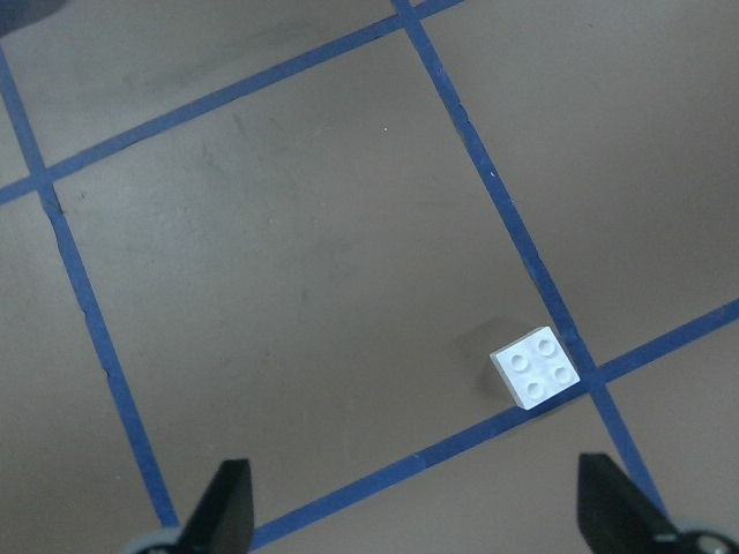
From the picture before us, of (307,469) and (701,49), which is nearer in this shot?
(307,469)

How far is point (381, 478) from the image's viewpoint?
0.287m

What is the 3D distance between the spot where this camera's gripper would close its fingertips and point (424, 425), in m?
0.133

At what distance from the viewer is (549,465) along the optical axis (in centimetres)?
28.6

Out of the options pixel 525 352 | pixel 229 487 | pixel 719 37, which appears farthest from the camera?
pixel 719 37

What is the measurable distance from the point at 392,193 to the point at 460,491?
0.167m

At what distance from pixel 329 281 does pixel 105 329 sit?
0.424 ft

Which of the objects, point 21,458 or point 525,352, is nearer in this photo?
point 525,352

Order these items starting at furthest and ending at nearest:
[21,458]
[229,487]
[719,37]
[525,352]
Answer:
1. [719,37]
2. [21,458]
3. [525,352]
4. [229,487]

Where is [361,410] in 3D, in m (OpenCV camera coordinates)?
(-0.005, 0.073, 0.292)

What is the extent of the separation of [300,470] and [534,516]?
12.6 cm

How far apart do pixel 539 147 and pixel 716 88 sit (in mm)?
110

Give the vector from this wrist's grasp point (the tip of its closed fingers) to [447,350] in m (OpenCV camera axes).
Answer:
(0.030, -0.017, 0.135)

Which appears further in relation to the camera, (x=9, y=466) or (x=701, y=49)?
(x=701, y=49)

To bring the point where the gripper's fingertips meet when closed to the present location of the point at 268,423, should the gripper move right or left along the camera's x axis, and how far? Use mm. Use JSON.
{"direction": "left", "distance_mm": 68}

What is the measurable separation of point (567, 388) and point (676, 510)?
0.274 ft

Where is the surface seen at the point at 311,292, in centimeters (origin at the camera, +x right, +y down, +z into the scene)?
(-3.4, 0.9, 30.2)

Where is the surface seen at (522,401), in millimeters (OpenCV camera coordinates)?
(76, 63, 272)

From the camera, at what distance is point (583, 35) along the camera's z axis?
31.8cm

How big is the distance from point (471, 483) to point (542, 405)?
0.184 ft

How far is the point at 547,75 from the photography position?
315 millimetres

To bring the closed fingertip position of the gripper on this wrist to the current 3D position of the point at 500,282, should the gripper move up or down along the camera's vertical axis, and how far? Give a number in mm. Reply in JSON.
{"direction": "up", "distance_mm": 55}

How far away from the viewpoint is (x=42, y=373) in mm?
300

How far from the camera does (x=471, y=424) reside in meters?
0.290

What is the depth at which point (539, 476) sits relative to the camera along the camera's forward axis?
285 millimetres

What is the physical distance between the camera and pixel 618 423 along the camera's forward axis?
0.288 meters

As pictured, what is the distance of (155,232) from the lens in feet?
1.015
